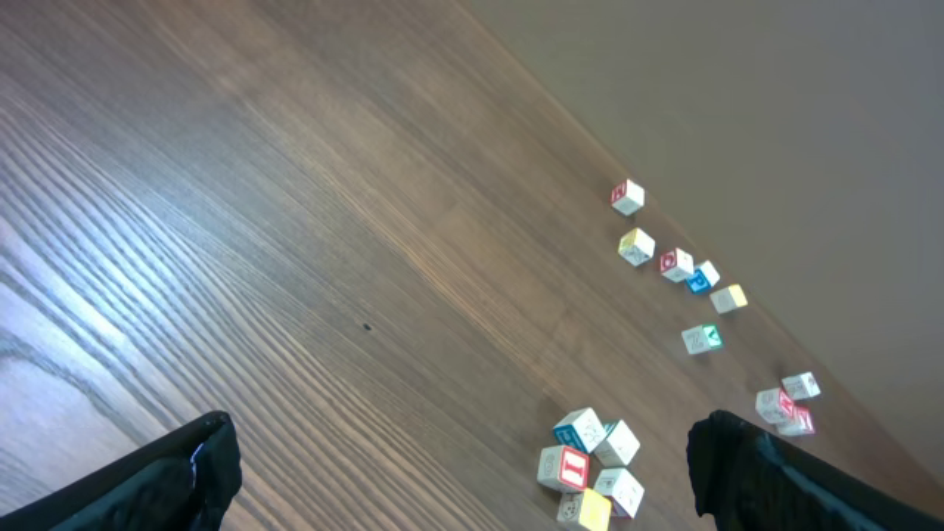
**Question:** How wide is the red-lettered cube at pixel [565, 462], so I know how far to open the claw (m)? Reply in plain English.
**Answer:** The red-lettered cube at pixel [565, 462] is roughly 0.042 m across.

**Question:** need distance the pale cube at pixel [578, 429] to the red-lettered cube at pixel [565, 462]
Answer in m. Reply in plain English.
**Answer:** The estimated distance from the red-lettered cube at pixel [565, 462] to the pale cube at pixel [578, 429] is 0.033 m.

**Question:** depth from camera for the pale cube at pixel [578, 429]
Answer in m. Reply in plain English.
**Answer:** The pale cube at pixel [578, 429] appears at a camera distance of 0.418 m.

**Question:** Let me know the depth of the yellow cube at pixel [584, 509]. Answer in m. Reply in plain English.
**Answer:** The z-distance from the camera to the yellow cube at pixel [584, 509] is 0.391 m.

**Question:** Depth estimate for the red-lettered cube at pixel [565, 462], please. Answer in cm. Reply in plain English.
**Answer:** The camera is separated from the red-lettered cube at pixel [565, 462] by 39.8 cm.

